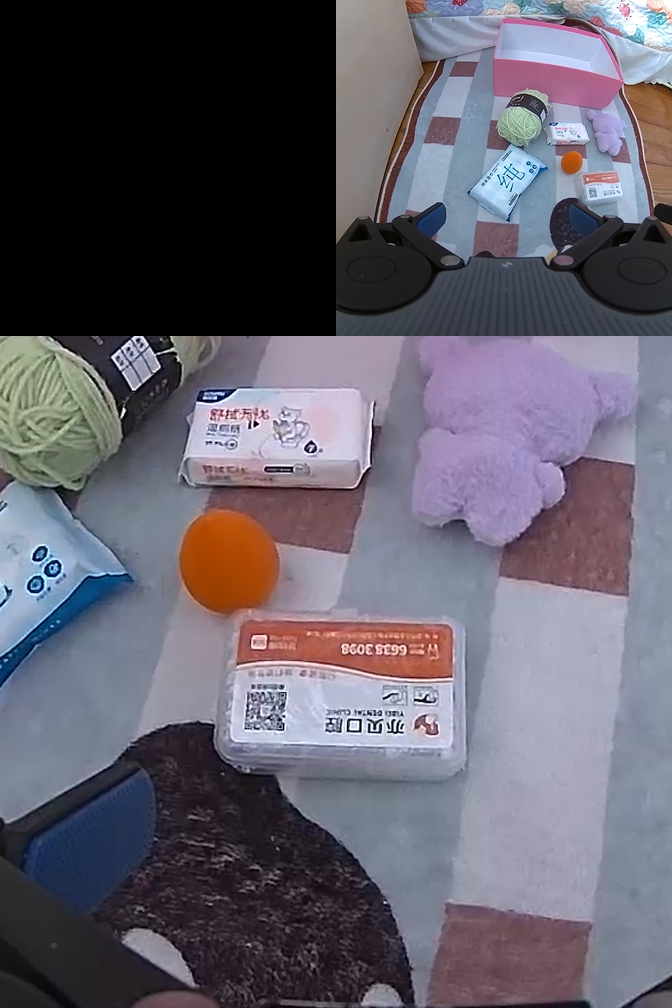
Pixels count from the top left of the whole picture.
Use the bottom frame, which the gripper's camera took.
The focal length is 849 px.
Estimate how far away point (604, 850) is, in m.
0.30
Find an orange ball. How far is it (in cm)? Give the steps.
Location: (229, 560)
Edge pixels: (179, 562), (279, 562)
Apparent size = 279 - 179 = 100 px
Actual size ≈ 4.0 cm
Depth = focal length × actual size / apparent size = 849 × 4.0 / 100 = 34.0 cm
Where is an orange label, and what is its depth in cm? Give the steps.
Location: (348, 693)
Edge pixels: (221, 691), (464, 703)
Apparent size = √((464 - 221)² + (703 - 691)²) = 243 px
Actual size ≈ 8.8 cm
Depth = focal length × actual size / apparent size = 849 × 8.8 / 243 = 30.7 cm
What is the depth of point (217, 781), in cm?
31.3
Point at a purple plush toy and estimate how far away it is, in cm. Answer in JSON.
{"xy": [501, 438], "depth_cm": 34.6}
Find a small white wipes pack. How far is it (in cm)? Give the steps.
Location: (275, 438)
Edge pixels: (186, 435), (371, 439)
Apparent size = √((371 - 186)² + (439 - 435)²) = 185 px
Actual size ≈ 8.3 cm
Depth = focal length × actual size / apparent size = 849 × 8.3 / 185 = 38.1 cm
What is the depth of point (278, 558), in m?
0.36
